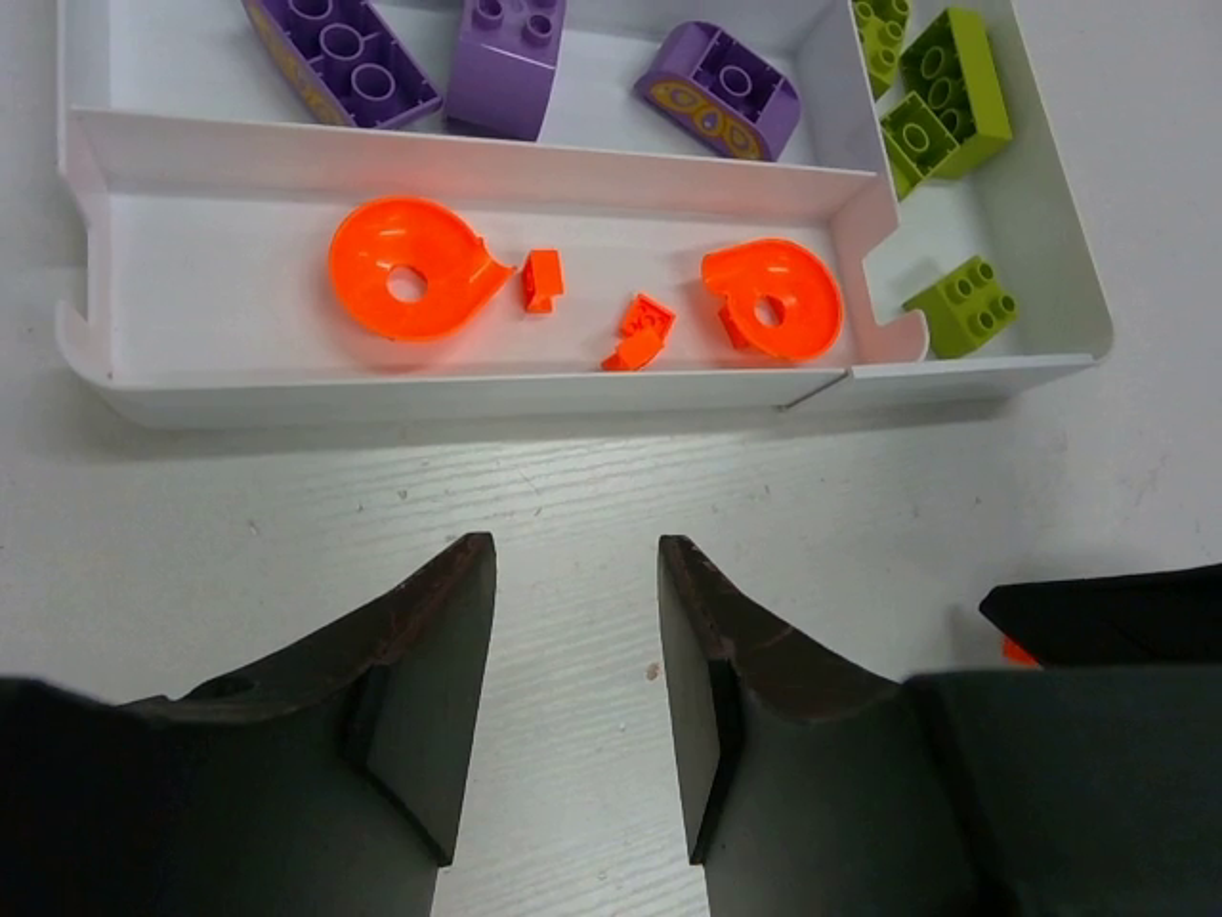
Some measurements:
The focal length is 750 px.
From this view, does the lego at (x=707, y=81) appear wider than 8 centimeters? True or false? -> false
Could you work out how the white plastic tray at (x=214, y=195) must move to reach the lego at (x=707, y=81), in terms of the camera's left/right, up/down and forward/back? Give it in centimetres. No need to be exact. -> right 16 centimeters / up 6 centimeters / forward 5 centimeters
